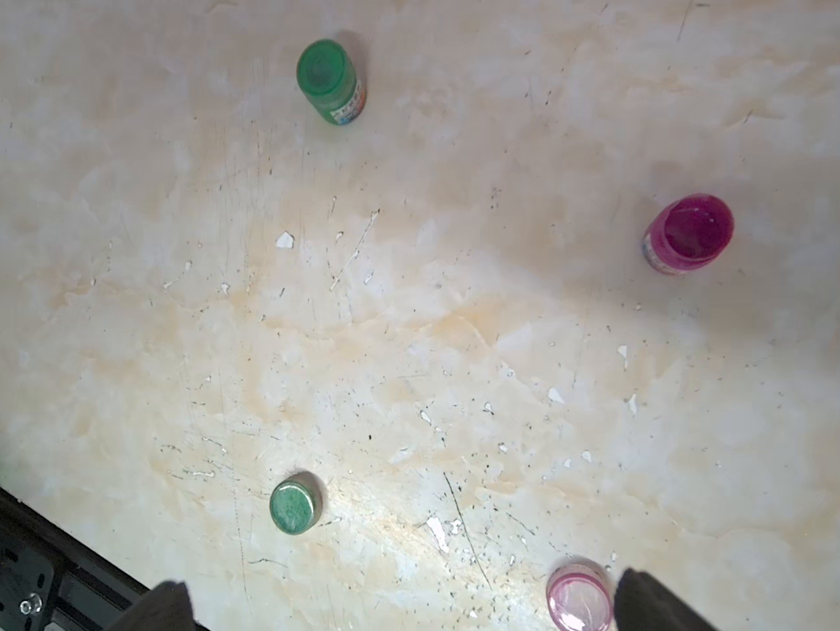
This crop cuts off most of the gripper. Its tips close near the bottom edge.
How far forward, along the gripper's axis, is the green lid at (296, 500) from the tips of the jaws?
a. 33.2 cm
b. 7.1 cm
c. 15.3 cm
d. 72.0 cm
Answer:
c
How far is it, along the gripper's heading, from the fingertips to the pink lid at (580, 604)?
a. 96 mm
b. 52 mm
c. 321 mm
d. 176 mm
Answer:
a
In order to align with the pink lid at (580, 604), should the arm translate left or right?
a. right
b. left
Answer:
a
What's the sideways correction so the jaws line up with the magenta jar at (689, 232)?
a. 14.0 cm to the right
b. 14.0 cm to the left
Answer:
a
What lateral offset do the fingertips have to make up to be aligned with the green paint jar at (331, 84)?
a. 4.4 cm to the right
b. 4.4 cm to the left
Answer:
b
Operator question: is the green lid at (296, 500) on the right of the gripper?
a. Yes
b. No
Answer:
b
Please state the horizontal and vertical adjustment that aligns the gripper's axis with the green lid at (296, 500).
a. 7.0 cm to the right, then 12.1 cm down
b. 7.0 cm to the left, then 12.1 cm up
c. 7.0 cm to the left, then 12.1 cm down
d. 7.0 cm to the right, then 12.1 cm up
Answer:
c
